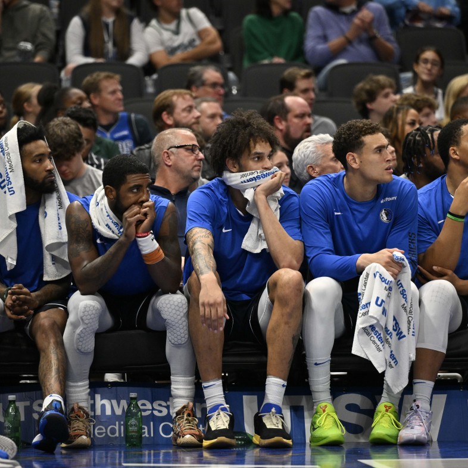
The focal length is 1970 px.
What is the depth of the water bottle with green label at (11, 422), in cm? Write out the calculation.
Edges: (14, 395), (14, 443)
Actual size: about 24.0 cm
Size in the image = 443 - 395 = 48 px
Distance = focal length * actual size / size in the image = 1970 * 24.0 / 48 = 985.0 cm
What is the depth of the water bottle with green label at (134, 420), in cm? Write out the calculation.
Edges: (133, 392), (134, 447)
Actual size: about 27.6 cm
Size in the image = sqrt((134 - 133)^2 + (447 - 392)^2) = 55 px
Distance = focal length * actual size / size in the image = 1970 * 27.6 / 55 = 988.6 cm
